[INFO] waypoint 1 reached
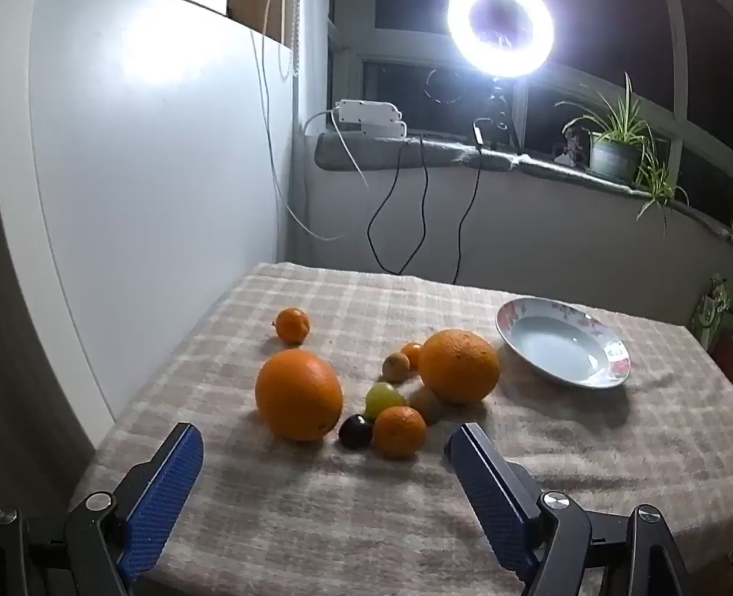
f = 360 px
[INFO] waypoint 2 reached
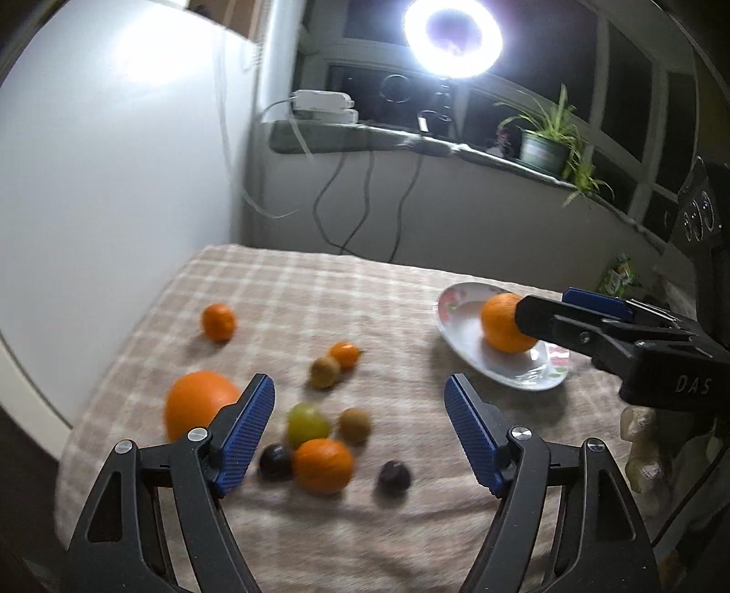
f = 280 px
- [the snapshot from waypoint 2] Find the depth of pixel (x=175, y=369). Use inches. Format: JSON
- {"value_in": 8.6}
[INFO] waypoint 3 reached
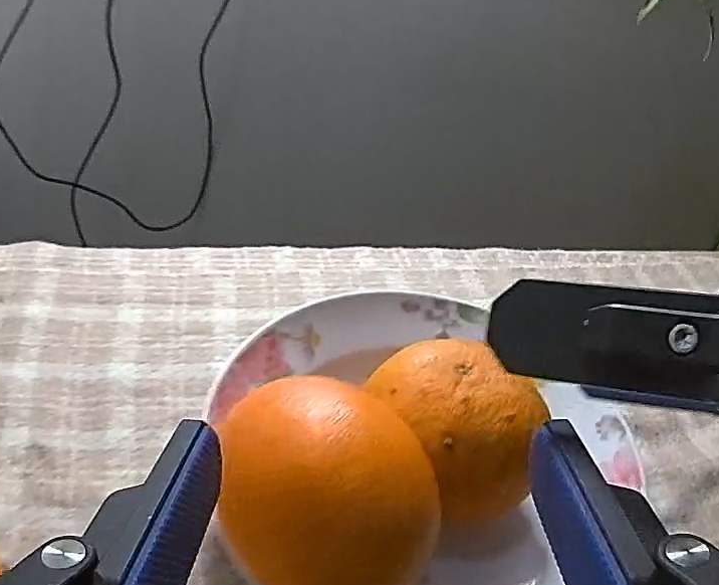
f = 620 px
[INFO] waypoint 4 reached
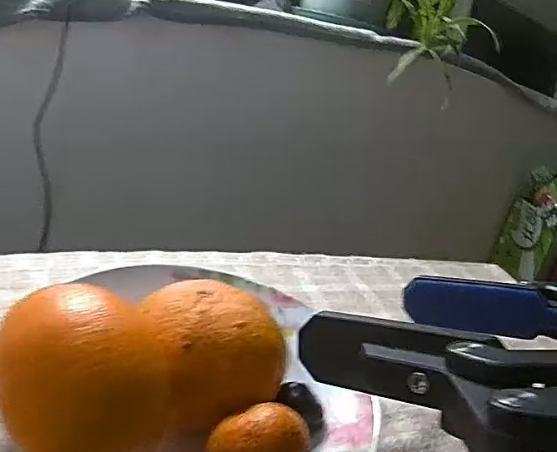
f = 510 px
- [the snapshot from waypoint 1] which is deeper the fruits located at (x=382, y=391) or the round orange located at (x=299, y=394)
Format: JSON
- {"value": "fruits"}
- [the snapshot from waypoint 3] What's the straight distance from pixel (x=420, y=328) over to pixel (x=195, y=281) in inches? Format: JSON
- {"value_in": 4.9}
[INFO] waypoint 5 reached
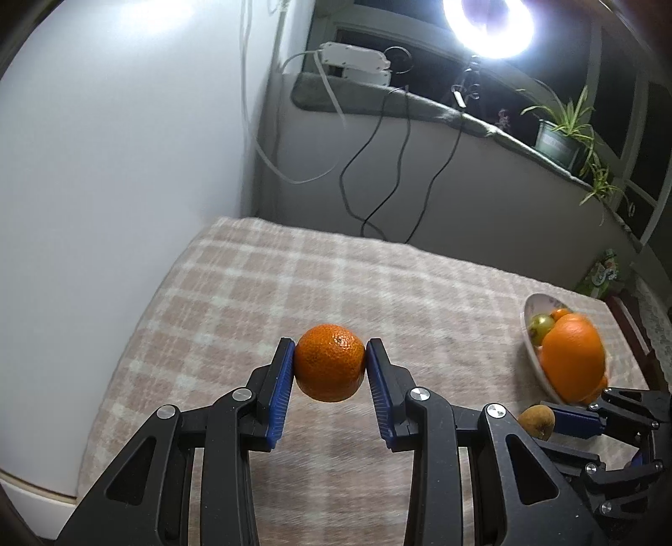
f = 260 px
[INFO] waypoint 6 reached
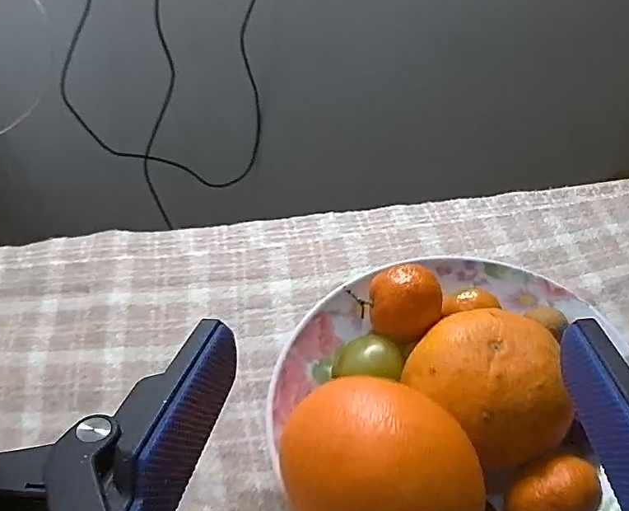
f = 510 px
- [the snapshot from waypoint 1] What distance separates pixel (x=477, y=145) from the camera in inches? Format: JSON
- {"value_in": 27.6}
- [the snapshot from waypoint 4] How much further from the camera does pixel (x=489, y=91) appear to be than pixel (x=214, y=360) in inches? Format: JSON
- {"value_in": 23.4}
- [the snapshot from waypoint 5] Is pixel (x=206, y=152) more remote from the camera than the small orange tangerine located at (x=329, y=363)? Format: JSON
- {"value": true}
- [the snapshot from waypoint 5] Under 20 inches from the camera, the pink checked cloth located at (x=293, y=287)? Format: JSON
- {"value": true}
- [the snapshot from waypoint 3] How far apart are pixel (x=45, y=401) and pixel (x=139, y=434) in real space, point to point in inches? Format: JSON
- {"value_in": 1.9}
